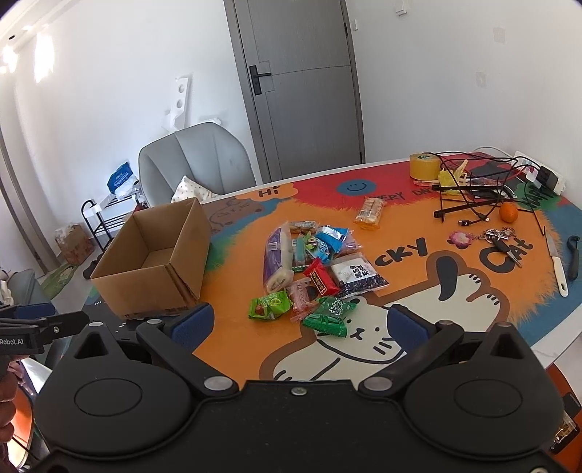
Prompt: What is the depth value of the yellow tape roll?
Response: The camera sees the yellow tape roll at a depth of 1.9 feet.

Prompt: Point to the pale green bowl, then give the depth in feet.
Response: This image doesn't seem to have a pale green bowl in it.

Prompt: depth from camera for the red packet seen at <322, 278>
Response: The camera sees the red packet seen at <322, 278> at a depth of 1.2 feet.

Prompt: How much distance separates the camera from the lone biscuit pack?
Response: In camera coordinates, the lone biscuit pack has a depth of 1.6 feet.

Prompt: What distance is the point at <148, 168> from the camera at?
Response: The z-distance from the camera to the point at <148, 168> is 3.0 feet.

